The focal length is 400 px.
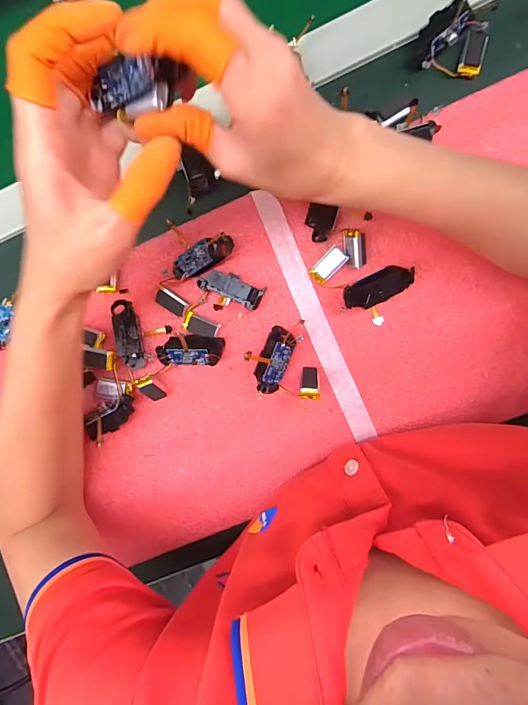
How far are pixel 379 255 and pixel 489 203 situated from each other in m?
0.088

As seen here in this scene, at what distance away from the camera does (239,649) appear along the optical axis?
0.661ft

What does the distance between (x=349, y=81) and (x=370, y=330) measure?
209 millimetres

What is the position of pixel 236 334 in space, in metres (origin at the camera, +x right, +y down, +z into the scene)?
(-0.024, -0.016, 0.342)

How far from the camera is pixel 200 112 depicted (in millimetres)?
205

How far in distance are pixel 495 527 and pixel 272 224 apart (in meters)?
0.262

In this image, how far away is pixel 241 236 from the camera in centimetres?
33.4

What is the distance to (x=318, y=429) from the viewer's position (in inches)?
13.64

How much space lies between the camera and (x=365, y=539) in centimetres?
23.0

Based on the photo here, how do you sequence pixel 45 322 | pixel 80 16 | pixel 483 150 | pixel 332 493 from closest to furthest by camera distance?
pixel 80 16 → pixel 45 322 → pixel 332 493 → pixel 483 150

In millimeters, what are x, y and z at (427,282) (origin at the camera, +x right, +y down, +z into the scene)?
(136, -58, 331)

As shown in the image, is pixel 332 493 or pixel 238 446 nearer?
pixel 332 493

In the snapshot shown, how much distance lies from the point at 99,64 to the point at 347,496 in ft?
0.962

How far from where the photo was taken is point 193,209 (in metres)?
0.339

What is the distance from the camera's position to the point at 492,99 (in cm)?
31.3

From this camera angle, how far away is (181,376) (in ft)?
1.144

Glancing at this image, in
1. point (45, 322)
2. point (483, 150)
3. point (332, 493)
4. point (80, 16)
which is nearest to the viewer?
point (80, 16)

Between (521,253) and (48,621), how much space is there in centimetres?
38.6

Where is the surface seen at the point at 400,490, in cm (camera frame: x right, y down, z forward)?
(9.1, 9.1, 26.2)

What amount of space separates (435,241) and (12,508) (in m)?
0.387

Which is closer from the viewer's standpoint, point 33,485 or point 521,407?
point 33,485

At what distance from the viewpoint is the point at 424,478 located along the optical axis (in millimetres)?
260

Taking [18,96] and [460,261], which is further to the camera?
[460,261]
